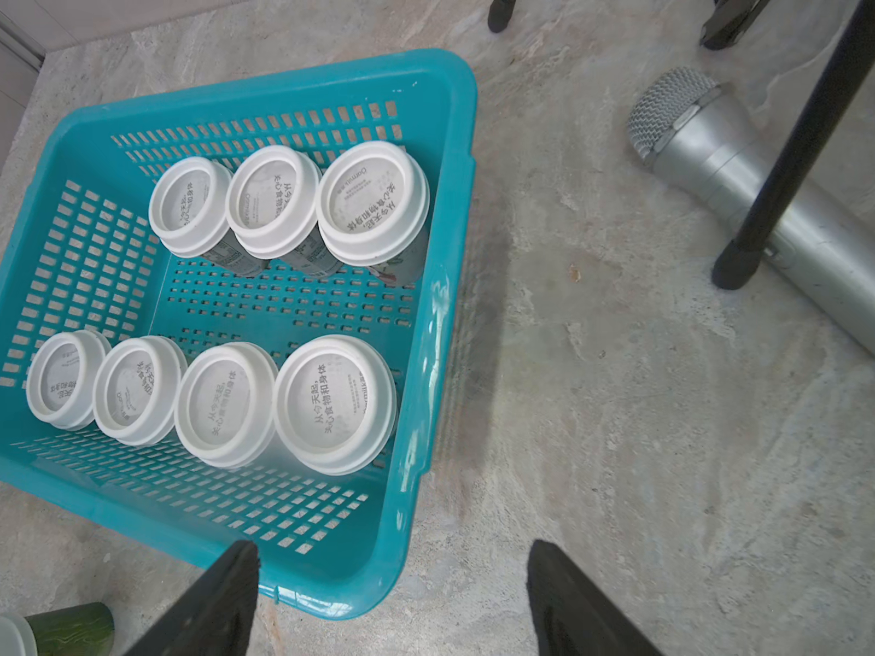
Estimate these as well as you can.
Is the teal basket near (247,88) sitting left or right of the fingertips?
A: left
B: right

A

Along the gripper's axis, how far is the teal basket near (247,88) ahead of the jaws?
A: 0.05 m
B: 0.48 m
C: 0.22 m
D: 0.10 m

C

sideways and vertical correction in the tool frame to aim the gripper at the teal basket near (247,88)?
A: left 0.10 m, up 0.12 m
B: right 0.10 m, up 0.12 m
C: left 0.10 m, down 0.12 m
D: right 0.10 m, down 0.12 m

A

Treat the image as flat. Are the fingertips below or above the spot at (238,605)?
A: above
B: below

A

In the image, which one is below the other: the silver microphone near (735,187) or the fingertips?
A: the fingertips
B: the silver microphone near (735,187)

A

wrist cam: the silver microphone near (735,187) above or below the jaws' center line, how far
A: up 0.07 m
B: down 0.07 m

A

